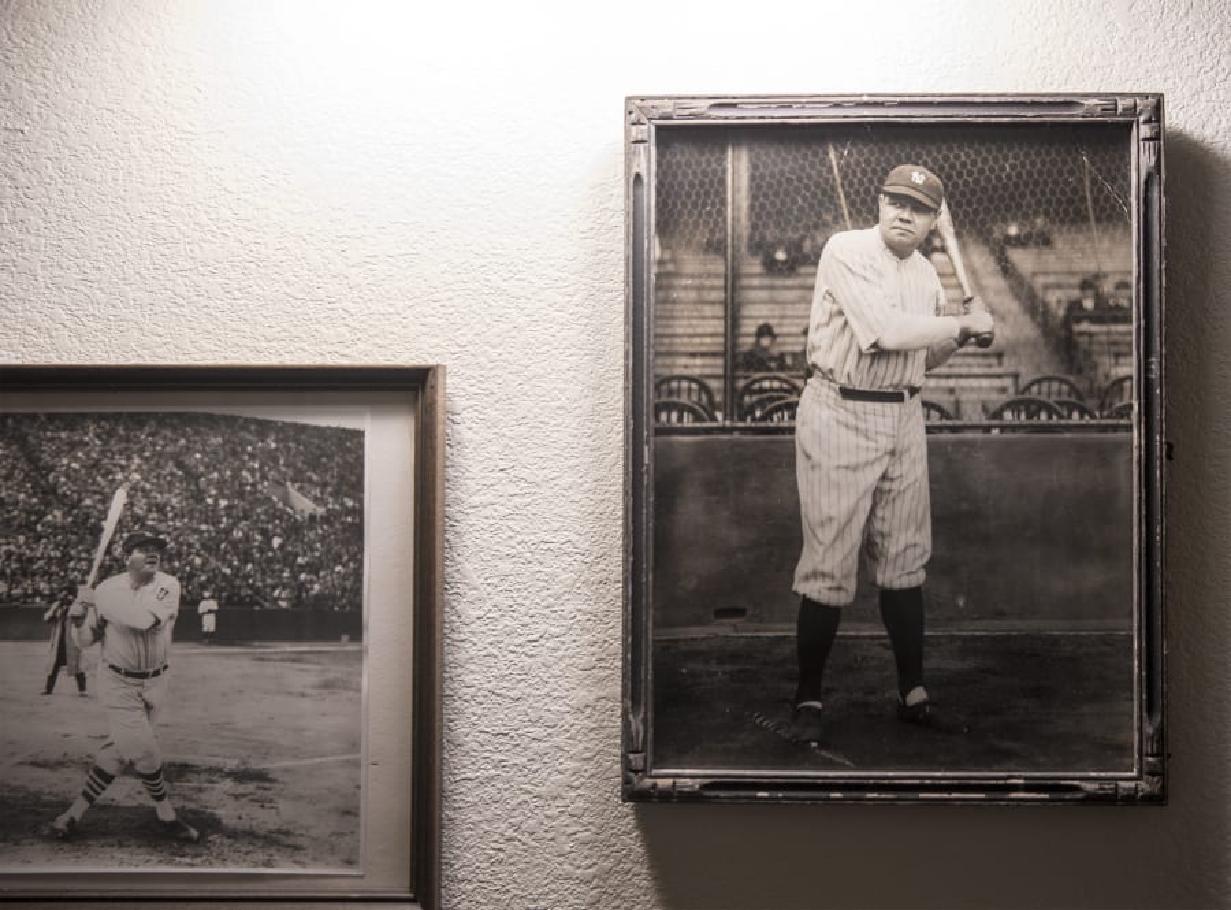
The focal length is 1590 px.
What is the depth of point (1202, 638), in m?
1.10
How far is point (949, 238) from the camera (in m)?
1.09
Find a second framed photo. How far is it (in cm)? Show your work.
Position in the image: (897, 450)
Edge pixels: (892, 100), (897, 801)
Span in the image = √((897 − 892)² + (801 − 100)²) = 701 px
Actual span ≈ 47.5 cm
Distance from the camera = focal length × actual span / span in the image = 1590 × 47.5 / 701 = 107.7 cm
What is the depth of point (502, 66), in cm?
112.4
